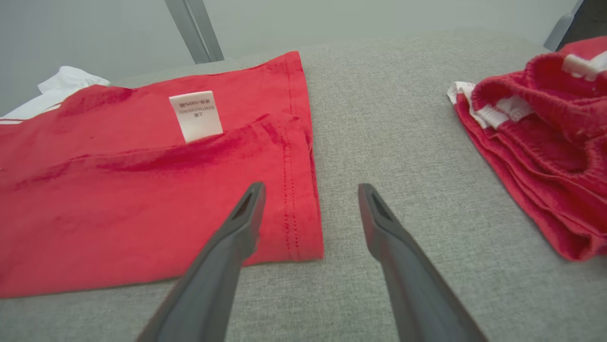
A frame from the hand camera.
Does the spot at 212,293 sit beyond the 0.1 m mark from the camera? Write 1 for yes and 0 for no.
0
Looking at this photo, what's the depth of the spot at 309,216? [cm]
about 14 cm
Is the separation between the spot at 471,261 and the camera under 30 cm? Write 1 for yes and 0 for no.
1
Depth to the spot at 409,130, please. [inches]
about 7 in
